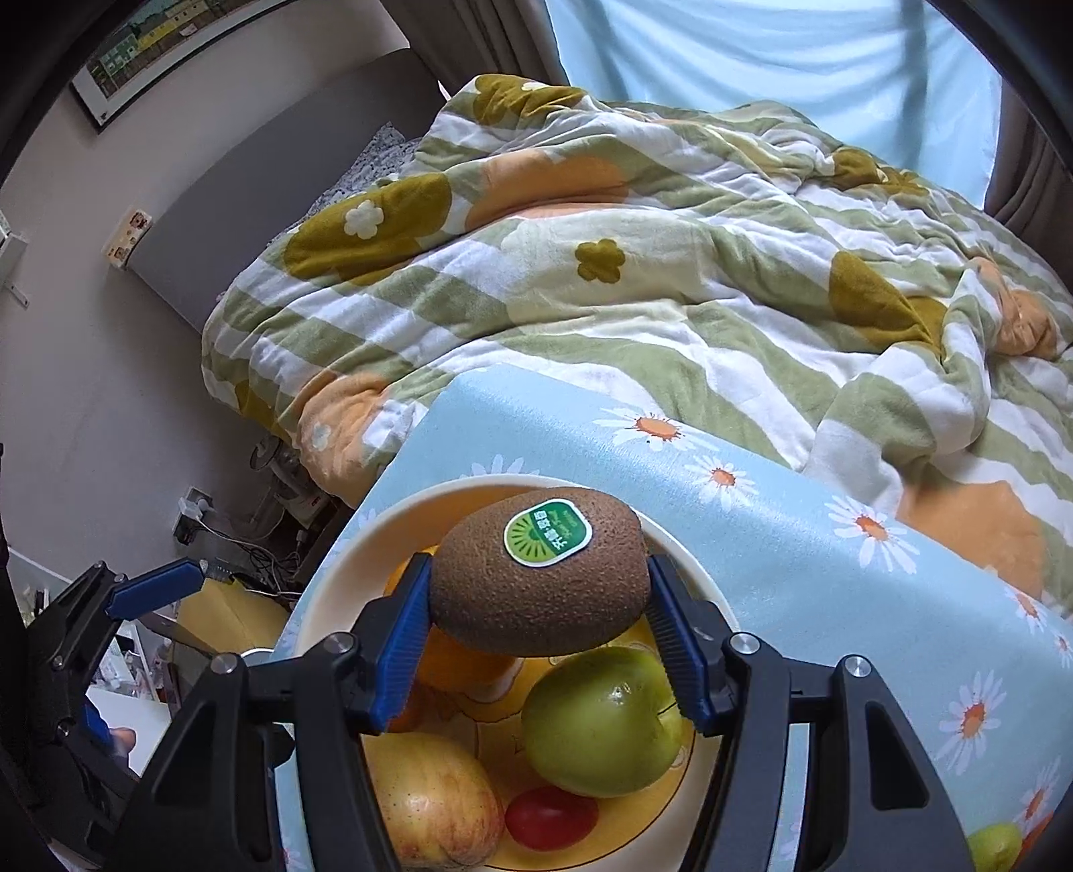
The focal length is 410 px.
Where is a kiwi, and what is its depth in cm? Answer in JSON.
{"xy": [542, 573], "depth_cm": 9.3}
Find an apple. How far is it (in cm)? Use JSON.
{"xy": [601, 722], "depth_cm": 9.9}
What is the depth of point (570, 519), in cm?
10.2
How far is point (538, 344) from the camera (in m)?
0.49
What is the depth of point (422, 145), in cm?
66.8
